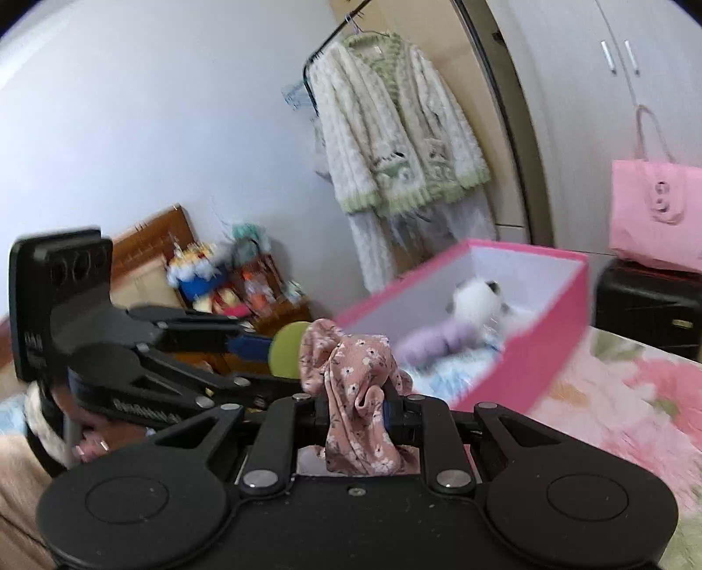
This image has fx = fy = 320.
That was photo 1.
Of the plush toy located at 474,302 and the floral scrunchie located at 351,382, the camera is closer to the floral scrunchie.
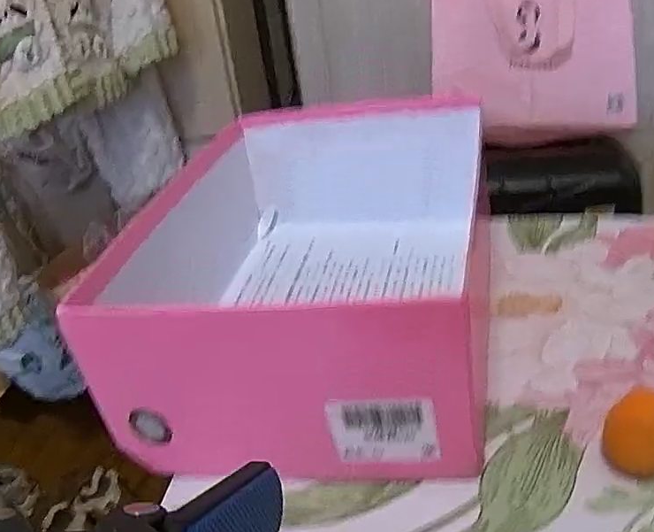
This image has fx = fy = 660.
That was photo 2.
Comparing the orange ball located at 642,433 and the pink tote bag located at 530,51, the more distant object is the pink tote bag.
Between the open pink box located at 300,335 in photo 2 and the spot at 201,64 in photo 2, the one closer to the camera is the open pink box located at 300,335 in photo 2.
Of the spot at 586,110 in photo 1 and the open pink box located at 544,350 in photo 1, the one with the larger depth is the spot at 586,110 in photo 1.
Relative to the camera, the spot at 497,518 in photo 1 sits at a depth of 4 cm.
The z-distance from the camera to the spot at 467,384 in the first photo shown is 32 cm.
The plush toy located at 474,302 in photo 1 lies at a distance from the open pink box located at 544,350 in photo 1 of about 13 cm.
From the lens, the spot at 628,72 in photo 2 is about 88 cm away.
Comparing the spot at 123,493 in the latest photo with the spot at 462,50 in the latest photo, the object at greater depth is the spot at 123,493 in the latest photo.
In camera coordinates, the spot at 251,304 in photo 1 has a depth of 121 cm.
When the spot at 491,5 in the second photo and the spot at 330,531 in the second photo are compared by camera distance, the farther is the spot at 491,5 in the second photo.
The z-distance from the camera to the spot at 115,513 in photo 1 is 4 cm.
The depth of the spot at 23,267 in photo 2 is 147 cm.
